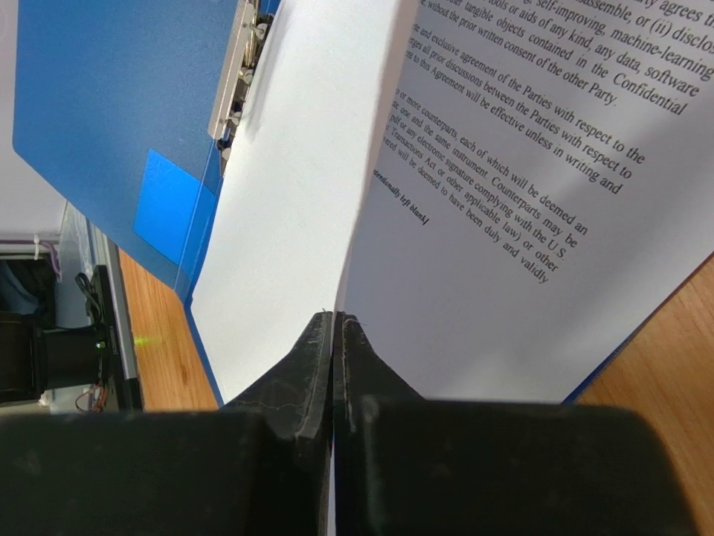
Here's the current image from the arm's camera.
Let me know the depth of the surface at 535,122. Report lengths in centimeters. 14
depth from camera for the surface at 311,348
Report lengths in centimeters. 11
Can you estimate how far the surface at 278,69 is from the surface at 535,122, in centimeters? 15
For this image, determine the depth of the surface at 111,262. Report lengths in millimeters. 521
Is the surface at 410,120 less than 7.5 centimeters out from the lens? No.
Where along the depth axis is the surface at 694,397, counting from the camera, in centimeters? 11
